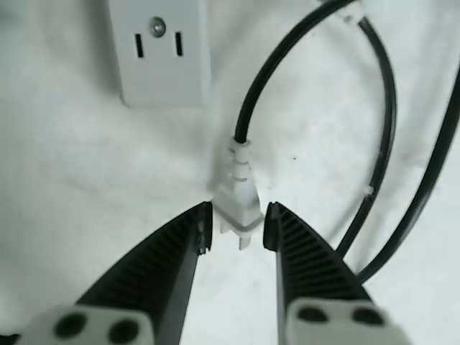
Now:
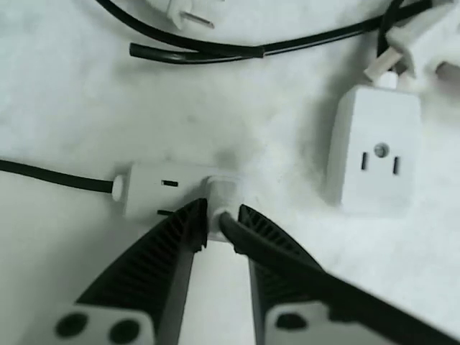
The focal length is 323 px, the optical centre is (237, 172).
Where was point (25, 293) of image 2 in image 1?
out of view
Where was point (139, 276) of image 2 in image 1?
on the gripper
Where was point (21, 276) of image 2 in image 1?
out of view
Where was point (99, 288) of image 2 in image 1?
on the gripper
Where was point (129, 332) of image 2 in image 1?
on the gripper
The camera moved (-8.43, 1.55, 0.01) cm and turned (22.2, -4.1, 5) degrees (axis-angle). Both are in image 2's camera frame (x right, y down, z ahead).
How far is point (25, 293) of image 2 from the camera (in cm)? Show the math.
Match in image 1: out of view, so can't triangulate
Depth by eye ≈ 14.7 cm
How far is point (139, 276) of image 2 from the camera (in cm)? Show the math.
Match in image 1: it moves with the camera, so can't triangulate
Depth by eye ≈ 9.1 cm
